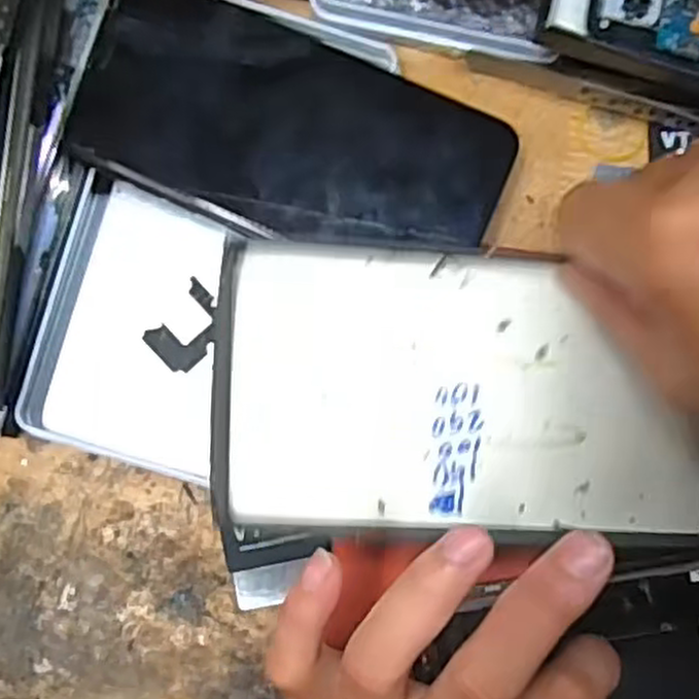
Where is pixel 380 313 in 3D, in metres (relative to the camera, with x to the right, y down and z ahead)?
(0.012, -0.011, 0.282)

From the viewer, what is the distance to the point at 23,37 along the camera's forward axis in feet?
0.924

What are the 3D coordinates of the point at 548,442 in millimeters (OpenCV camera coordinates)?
(76, 37, 290)

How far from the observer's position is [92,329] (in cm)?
39.5

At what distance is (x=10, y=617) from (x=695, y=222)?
275 millimetres

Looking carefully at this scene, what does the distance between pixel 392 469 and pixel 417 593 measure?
8.2cm

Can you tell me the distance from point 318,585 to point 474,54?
0.217m

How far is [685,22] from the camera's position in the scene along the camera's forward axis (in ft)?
0.909

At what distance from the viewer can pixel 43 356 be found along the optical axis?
0.299m

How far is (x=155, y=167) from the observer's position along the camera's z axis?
0.286m

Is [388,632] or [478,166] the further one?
[478,166]

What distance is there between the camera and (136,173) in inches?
11.28

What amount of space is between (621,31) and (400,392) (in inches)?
5.75

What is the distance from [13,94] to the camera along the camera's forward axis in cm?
28.1

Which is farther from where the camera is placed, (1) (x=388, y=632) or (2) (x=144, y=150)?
(2) (x=144, y=150)

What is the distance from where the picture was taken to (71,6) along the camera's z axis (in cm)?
30.5

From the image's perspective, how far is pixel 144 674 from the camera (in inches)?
11.46

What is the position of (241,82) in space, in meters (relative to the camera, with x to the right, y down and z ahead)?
(-0.038, -0.094, 0.293)

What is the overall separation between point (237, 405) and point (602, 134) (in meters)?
0.184

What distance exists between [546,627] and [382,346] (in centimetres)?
11.9
